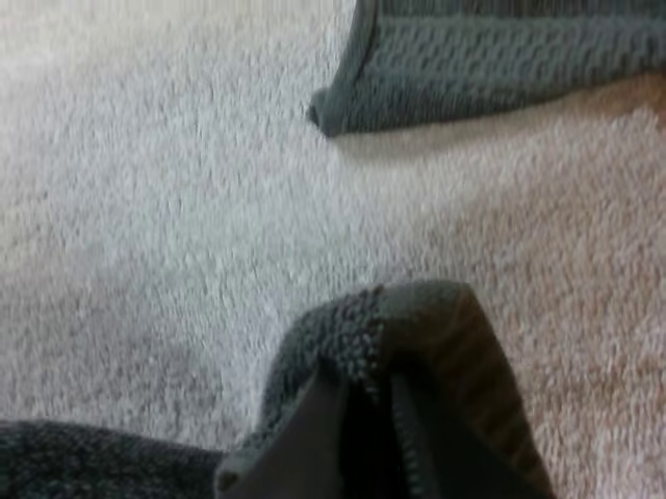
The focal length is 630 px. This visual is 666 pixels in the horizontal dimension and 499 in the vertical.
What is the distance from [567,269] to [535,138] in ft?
0.131

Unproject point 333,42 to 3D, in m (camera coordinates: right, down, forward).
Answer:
(-0.003, -0.074, 0.219)

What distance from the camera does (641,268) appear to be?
169 mm

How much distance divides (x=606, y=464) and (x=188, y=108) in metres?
0.182

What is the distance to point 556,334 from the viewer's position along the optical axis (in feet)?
0.571

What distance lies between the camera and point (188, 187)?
0.233 meters

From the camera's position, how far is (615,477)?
0.162 metres

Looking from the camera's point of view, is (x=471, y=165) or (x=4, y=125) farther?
(x=4, y=125)

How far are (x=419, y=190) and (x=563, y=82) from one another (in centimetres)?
5.0

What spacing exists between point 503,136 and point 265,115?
3.31 inches

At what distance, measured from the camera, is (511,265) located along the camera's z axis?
7.17 inches

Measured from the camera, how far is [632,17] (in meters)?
0.167

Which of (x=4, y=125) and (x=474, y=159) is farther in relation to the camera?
(x=4, y=125)

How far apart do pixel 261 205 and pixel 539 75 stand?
0.098 meters

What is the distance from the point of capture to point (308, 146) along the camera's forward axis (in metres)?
0.215

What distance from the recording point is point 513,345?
178mm

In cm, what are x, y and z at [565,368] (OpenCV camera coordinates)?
(6.0, 3.0, 17.1)

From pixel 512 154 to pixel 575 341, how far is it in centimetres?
5.7

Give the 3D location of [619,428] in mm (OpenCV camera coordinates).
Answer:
(71, 44, 164)

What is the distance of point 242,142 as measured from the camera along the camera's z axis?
22.7cm

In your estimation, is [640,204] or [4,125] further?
[4,125]
